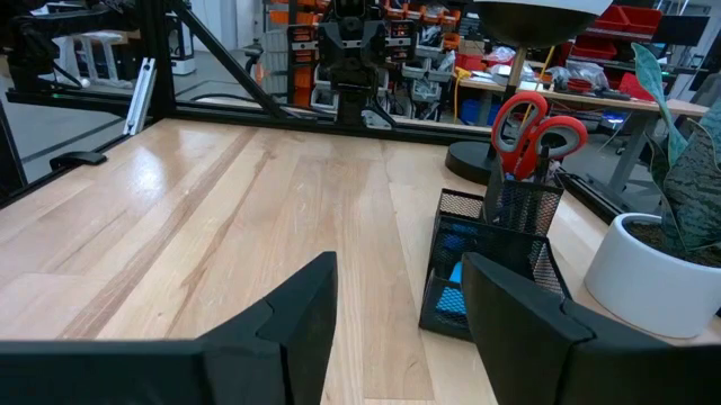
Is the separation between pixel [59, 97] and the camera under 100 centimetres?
yep
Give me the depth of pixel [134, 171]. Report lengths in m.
approximately 0.49 metres
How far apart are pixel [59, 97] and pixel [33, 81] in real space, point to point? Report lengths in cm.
approximately 4 centimetres
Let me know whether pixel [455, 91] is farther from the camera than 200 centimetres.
yep
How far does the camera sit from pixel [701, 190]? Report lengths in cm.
approximately 28 centimetres
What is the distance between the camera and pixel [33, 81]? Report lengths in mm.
approximately 671 millimetres
